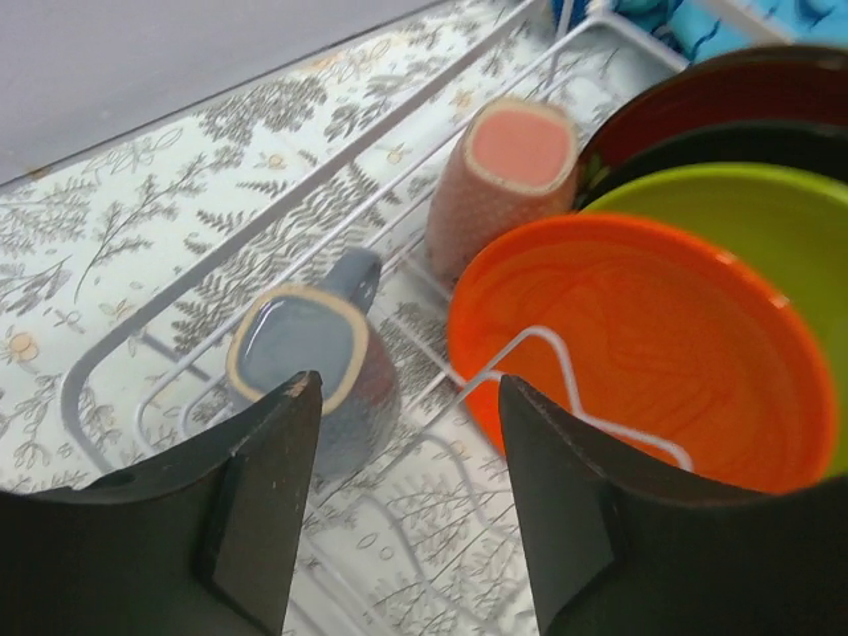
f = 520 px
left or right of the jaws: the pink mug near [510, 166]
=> right
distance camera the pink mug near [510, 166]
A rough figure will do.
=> 20 centimetres
